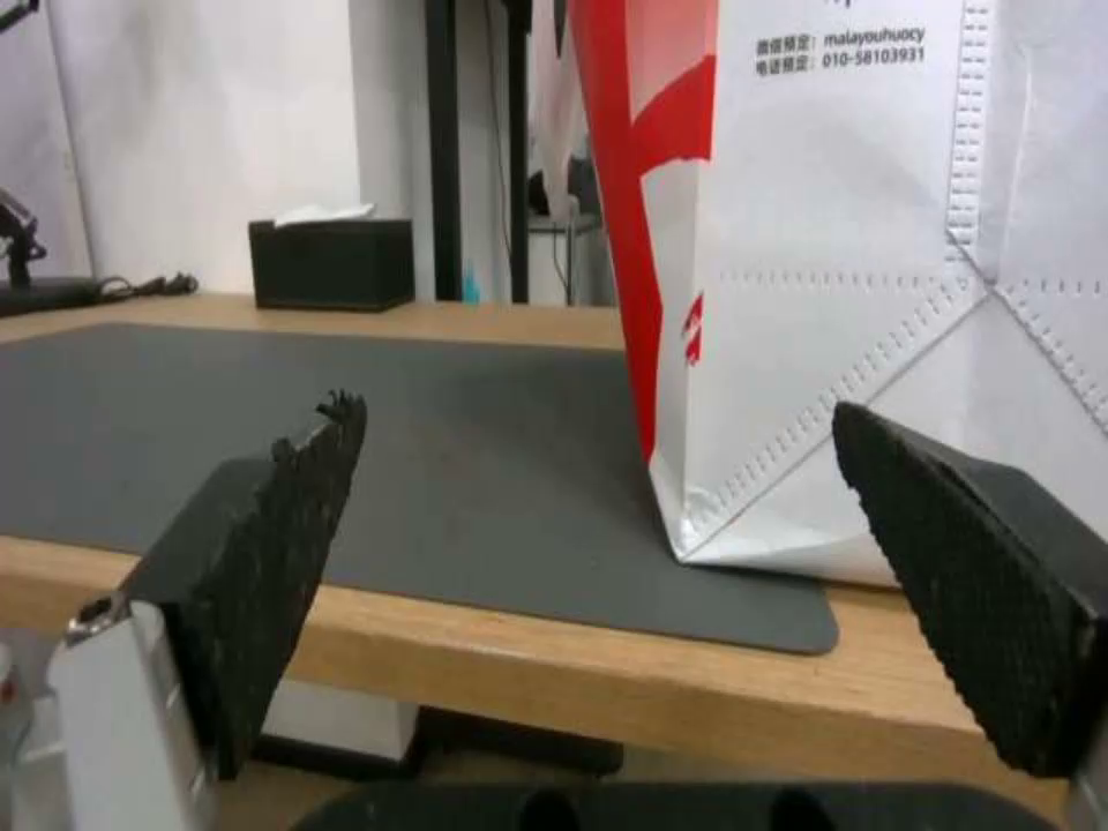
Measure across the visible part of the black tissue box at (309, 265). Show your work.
True span ~ 22.4 cm
Endpoints: (253, 265), (412, 265)
Span in pixels = 412 - 253 = 159 px
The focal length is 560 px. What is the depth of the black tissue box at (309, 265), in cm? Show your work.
Distance from the camera = focal length * true span / span in pixels = 560 * 22.4 / 159 = 78.9 cm
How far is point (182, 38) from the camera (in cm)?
89.4
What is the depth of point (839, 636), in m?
0.241
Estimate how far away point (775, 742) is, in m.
0.222
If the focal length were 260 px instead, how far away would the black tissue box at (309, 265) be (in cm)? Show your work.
Distance from the camera = focal length * true span / span in pixels = 260 * 22.4 / 159 = 36.6 cm
